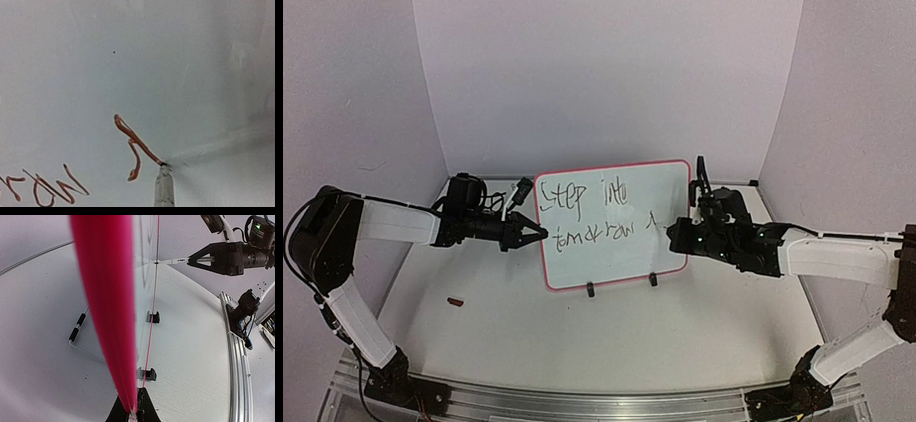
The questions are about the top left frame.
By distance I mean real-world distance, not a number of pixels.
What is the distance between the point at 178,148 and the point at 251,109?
0.039m

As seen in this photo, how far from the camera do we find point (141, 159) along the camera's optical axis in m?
0.146

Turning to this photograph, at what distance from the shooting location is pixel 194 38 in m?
0.106

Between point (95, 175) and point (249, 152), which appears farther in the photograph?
point (95, 175)

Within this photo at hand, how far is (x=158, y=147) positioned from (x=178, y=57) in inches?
1.85

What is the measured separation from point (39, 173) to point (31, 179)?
0.037 ft

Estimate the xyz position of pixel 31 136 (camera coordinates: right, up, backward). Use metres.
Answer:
(-0.057, -0.017, -0.152)

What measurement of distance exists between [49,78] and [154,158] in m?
0.062

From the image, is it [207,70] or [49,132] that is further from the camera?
[49,132]

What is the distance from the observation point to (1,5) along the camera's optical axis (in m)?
0.111

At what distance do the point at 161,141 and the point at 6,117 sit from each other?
0.081 meters

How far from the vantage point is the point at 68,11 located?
109mm

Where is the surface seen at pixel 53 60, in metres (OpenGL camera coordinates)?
(-0.035, 0.018, -0.123)

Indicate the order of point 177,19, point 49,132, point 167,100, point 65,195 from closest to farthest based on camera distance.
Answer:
point 177,19 < point 167,100 < point 49,132 < point 65,195

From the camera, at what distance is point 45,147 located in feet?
0.506

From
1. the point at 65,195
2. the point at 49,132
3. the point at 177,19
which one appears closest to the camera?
the point at 177,19

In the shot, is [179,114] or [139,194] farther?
[139,194]

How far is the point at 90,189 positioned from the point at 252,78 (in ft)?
0.361

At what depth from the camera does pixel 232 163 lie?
135mm

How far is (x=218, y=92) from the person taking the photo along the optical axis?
0.382ft

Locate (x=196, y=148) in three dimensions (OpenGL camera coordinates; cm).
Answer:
(2.7, -2.1, -13.5)

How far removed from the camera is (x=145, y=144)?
139 millimetres

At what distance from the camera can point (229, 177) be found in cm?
14.1
